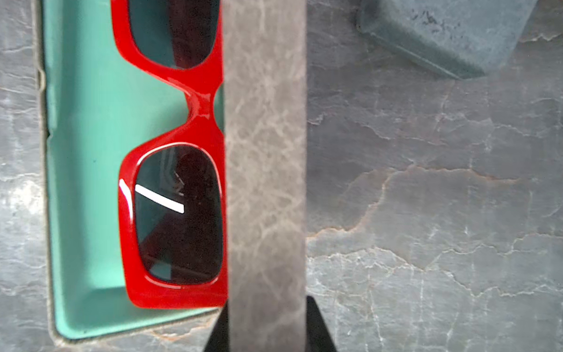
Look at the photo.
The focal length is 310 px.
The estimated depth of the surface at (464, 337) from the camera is 21.4 centimetres.
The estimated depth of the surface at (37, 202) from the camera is 15.6 centimetres.
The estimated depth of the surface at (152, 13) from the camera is 9.8 centimetres.
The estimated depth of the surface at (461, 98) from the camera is 17.7 centimetres.
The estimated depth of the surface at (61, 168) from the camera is 14.9 centimetres.
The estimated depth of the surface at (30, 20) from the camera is 13.6 centimetres.
